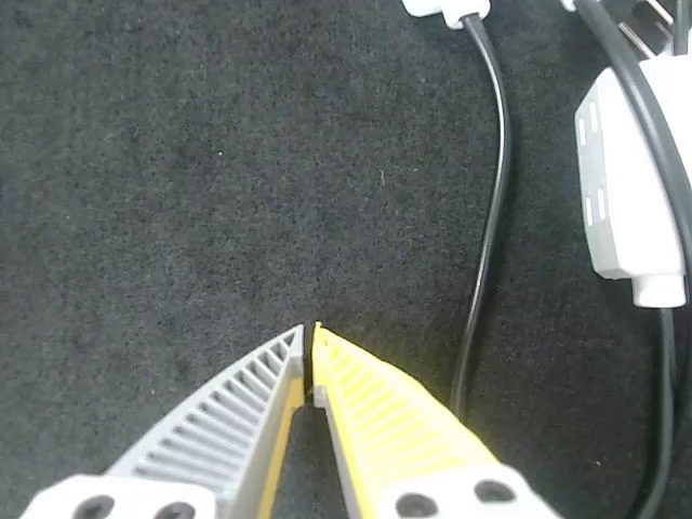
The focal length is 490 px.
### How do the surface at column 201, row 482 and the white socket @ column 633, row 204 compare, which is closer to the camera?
The surface at column 201, row 482

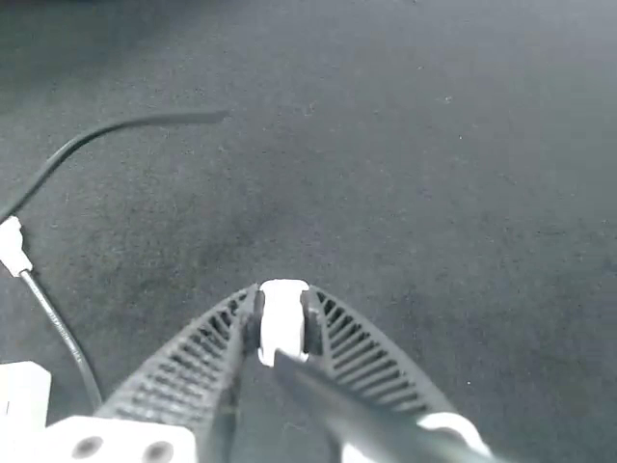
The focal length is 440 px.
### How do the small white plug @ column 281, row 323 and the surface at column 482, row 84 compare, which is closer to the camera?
The small white plug @ column 281, row 323

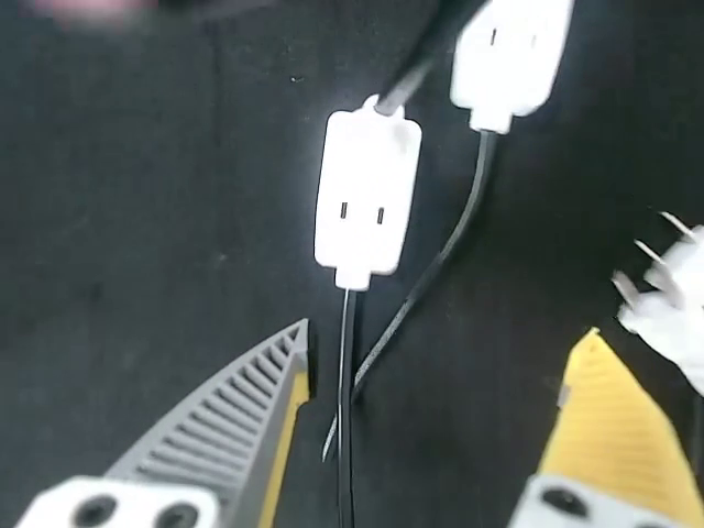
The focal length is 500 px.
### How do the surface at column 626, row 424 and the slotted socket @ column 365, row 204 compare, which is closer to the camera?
The surface at column 626, row 424

